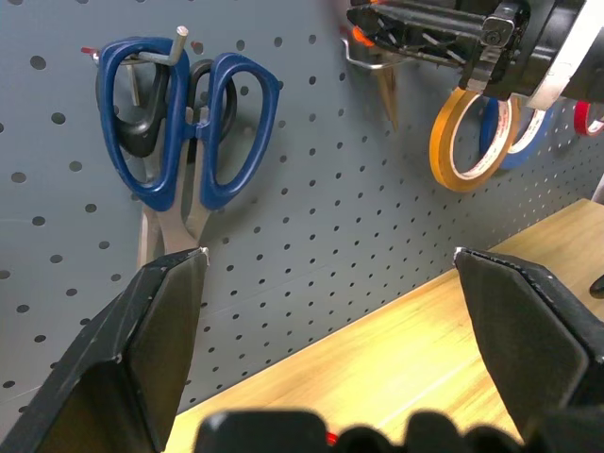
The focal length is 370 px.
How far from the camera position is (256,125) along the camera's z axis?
228 millimetres

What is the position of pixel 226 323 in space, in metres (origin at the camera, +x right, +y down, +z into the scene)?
(-0.058, 0.072, 0.294)

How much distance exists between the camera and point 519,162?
1.329 ft

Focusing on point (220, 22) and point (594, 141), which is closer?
point (220, 22)

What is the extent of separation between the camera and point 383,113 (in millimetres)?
279

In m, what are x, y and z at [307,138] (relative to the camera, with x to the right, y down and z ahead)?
(0.005, -0.064, 0.253)

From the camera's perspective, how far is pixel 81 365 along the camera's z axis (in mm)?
60

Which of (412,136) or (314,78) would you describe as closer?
(314,78)

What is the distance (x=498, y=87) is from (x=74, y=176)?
21.9 cm

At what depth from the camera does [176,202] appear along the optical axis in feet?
0.62

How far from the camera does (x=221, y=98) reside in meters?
0.17

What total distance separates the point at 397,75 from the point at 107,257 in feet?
0.76

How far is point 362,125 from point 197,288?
8.36 inches

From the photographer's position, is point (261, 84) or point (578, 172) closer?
point (261, 84)

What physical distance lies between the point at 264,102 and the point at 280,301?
0.18m

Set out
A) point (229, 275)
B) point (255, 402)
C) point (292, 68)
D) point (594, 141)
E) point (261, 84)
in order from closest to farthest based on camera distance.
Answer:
point (261, 84), point (292, 68), point (229, 275), point (255, 402), point (594, 141)

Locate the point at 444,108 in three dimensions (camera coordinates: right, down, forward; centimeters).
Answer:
(11.6, -9.9, 29.3)

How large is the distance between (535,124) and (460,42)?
28.7 centimetres

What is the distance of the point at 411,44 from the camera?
0.624ft

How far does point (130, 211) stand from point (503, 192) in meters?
0.41

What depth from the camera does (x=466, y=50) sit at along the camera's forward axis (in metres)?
0.17

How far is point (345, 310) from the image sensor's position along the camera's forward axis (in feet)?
1.24

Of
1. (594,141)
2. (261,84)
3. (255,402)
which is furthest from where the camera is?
(594,141)
